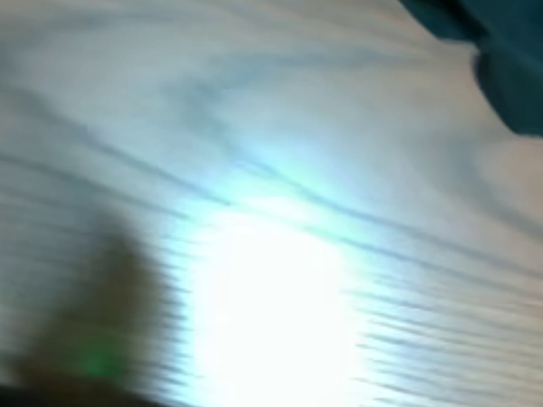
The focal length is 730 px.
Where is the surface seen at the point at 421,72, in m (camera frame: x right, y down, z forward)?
(0.061, -0.054, 0.296)

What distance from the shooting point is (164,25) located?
289mm

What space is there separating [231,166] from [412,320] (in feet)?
0.356

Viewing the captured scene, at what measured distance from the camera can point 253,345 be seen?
0.341 m

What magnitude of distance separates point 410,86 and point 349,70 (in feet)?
0.084

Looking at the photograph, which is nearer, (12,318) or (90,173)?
(90,173)

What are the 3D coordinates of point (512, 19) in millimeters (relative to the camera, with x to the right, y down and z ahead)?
(74, -57, 223)

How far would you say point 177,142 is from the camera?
30.7 cm

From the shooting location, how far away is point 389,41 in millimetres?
291

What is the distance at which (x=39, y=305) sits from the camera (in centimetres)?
33.5

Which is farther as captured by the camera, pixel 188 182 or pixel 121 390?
pixel 121 390

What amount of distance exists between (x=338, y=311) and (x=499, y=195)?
0.087 m

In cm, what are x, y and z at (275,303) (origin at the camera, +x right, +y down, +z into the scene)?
(0.1, 4.4, 33.4)

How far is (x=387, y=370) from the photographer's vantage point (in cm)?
34.6

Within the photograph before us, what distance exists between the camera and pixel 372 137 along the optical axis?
30.6cm

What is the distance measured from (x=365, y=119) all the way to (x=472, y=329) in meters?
0.111

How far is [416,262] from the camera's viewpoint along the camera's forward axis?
1.071 ft

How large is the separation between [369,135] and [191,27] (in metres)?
0.087

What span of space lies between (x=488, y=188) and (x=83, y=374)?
0.204 m

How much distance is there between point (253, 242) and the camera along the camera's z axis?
0.323m
